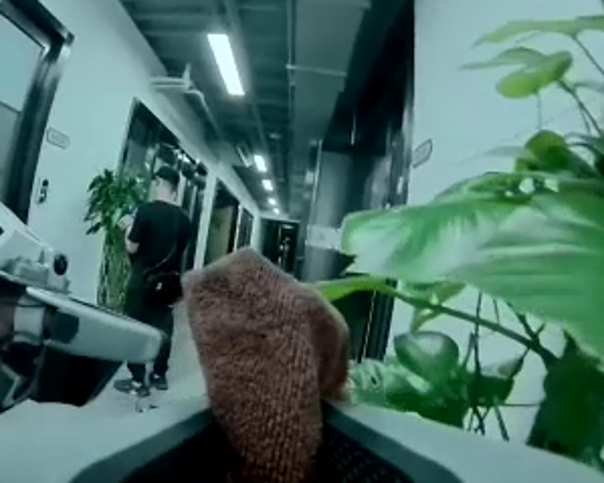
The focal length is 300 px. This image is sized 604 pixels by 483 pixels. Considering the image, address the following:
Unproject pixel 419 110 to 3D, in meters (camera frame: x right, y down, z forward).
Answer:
(0.723, -0.799, 1.744)

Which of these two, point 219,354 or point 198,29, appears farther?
point 198,29

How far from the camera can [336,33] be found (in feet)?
7.326

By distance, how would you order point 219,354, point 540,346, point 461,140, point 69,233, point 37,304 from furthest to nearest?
point 69,233 → point 461,140 → point 540,346 → point 37,304 → point 219,354

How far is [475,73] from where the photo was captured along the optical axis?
1.121m

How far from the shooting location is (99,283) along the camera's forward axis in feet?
8.151

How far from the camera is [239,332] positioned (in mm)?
89

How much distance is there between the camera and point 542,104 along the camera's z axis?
0.748 m

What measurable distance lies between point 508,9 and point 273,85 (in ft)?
10.303

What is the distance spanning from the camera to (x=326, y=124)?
390.8cm

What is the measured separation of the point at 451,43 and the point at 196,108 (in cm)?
357.5

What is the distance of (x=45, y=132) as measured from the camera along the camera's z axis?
1.727 meters

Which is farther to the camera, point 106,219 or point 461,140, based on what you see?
point 106,219

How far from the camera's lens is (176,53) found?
301.2 cm

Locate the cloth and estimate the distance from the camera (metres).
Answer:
(263, 362), 0.086 metres

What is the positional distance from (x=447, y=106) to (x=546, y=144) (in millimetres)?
1163

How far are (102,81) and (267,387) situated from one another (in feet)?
10.383

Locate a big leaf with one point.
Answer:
(596, 269)

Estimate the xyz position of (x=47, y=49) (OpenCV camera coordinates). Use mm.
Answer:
(-1849, -1439, 1599)
